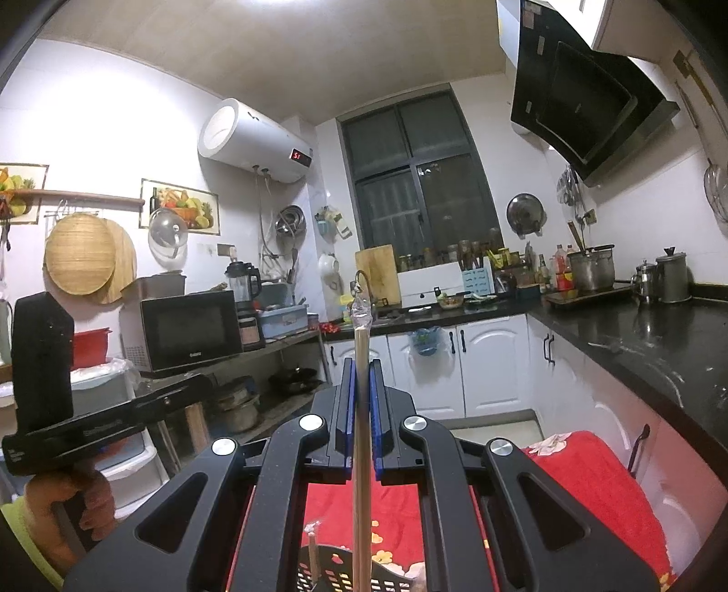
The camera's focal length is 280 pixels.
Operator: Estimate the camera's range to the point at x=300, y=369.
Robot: That's 1.79 meters.
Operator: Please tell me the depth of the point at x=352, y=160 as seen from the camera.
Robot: I'd say 2.39 meters.
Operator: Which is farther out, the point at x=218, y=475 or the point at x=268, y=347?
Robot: The point at x=268, y=347, by depth.
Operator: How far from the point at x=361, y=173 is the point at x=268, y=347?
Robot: ~1.80 meters
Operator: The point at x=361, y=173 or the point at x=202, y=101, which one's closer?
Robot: The point at x=202, y=101 is nearer.
